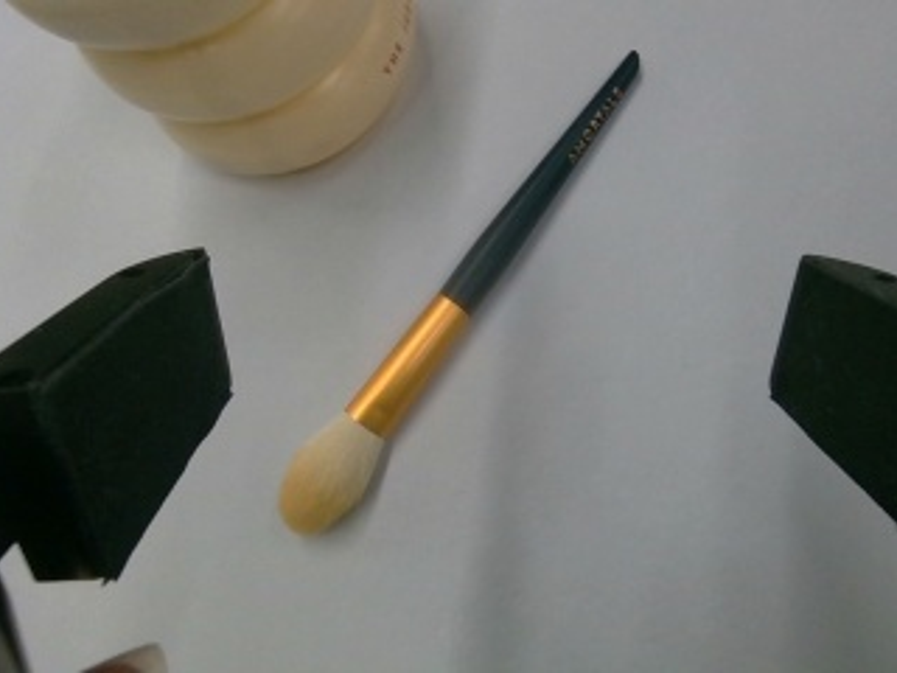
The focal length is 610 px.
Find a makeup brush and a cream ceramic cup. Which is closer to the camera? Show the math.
Makeup brush: at (332, 469), depth ≈ 17.6 cm
Cream ceramic cup: at (284, 138), depth ≈ 20.1 cm
Depths: 17.6 < 20.1
Closer to the camera: makeup brush
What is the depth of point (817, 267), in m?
0.084
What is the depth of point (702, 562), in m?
0.161
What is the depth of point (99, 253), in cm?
23.8
